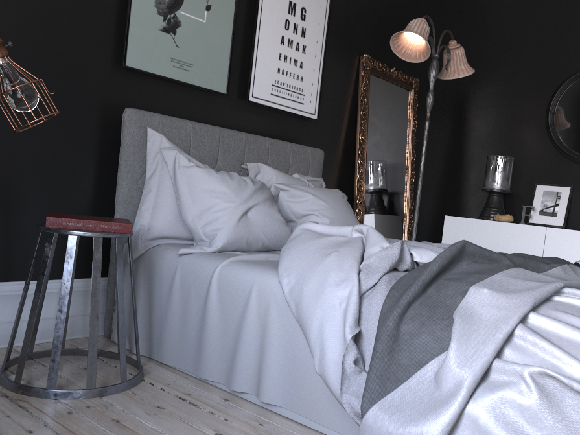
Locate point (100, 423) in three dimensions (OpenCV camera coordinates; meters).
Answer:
(-0.70, 0.76, 2.14)

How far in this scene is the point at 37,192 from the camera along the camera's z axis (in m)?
2.99

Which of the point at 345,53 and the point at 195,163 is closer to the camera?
the point at 195,163

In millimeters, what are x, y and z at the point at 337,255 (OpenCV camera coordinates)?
(196, 155, 2368)

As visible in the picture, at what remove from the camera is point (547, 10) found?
546 centimetres

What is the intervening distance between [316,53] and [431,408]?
11.1 ft

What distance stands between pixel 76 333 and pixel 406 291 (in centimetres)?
204

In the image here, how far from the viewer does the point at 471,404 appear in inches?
62.1

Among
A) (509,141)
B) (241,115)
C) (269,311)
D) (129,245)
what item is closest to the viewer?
(269,311)

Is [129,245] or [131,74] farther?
[131,74]

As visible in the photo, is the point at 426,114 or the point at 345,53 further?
the point at 426,114

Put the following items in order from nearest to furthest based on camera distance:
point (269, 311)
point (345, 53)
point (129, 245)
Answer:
point (269, 311) → point (129, 245) → point (345, 53)

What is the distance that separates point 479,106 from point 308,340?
4.48 metres

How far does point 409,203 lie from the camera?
18.4 ft

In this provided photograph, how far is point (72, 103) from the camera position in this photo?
3081 mm

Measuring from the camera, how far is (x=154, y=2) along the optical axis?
3334 mm

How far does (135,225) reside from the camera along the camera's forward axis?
3119 mm

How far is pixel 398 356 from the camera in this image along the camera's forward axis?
1814 millimetres

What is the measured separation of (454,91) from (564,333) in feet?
15.6

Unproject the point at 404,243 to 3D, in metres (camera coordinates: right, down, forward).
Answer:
(0.48, 0.11, 2.40)

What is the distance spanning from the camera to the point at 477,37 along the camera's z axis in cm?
590

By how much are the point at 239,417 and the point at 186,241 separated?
1137 millimetres

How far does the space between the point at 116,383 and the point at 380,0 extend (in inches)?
158
